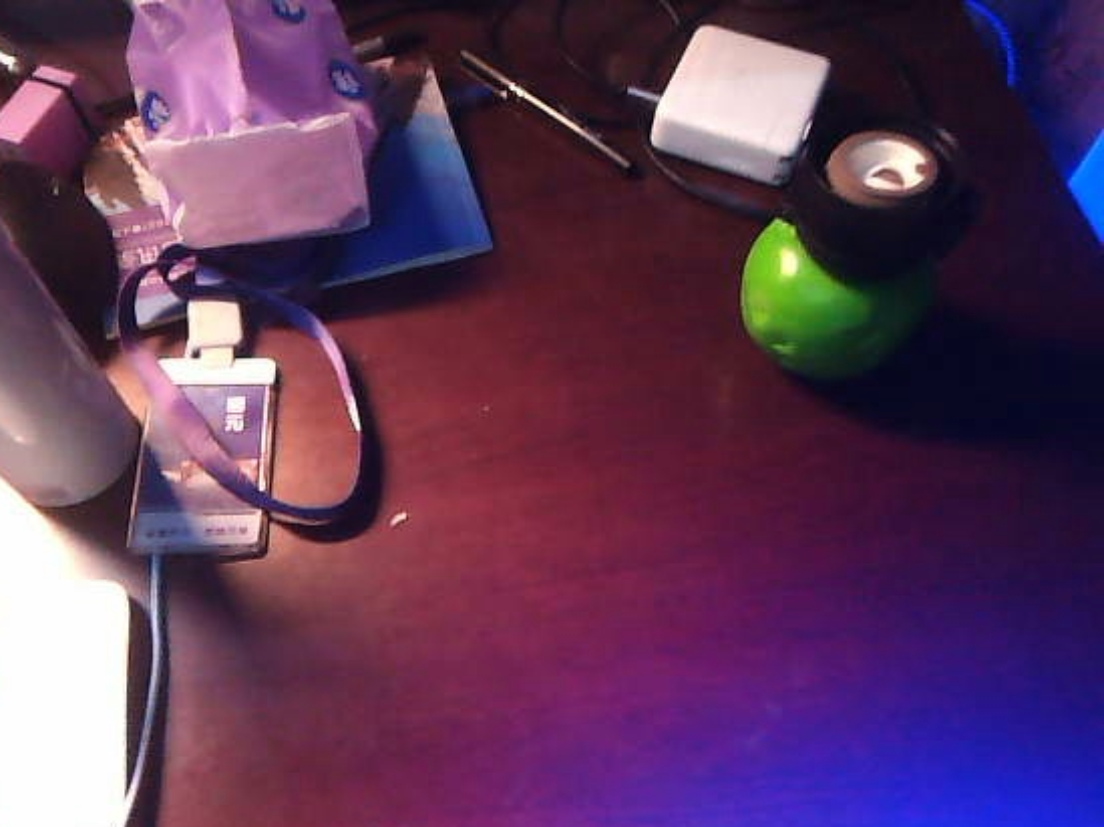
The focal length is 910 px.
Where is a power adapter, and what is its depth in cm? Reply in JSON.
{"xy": [737, 101], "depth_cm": 49.4}
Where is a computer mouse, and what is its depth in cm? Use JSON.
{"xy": [51, 719], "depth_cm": 36.8}
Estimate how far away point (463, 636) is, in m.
0.392
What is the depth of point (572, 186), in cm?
51.2
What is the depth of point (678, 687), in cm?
37.8
